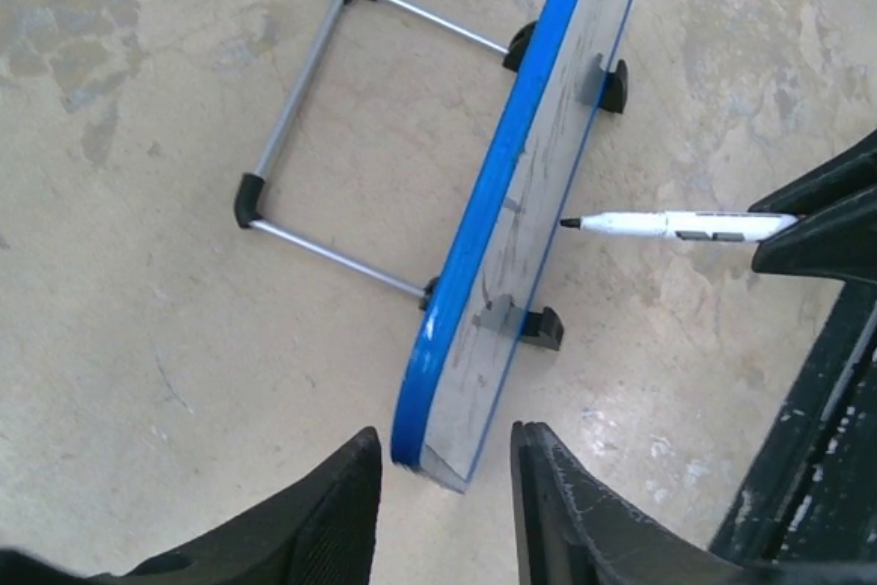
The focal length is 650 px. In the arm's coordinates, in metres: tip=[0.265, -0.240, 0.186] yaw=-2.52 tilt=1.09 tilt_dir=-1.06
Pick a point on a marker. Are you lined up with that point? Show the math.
Marker: pixel (678, 225)
Spot straight below the gripper: (392, 460)
Error right in the picture ≈ 0.081 m
Error up in the picture ≈ 0.074 m
Picture right, in the arm's axes = (cos(yaw), sin(yaw)) = (cos(-2.52), sin(-2.52)) = (-0.813, -0.582)
Picture up, in the arm's axes = (-sin(yaw), cos(yaw)) = (0.582, -0.813)
Move = error right × picture right + error up × picture up = 0.081 × (-0.813, -0.582) + 0.074 × (0.582, -0.813) = (-0.023, -0.107) m
Goal = tip + move = (0.265, -0.240) + (-0.023, -0.107) = (0.242, -0.347) m
Length of the move = √((-0.023)² + (-0.107)²) = 0.109 m
Lined up (within 0.02 m)? 0.109 ≥ 0.02, so no
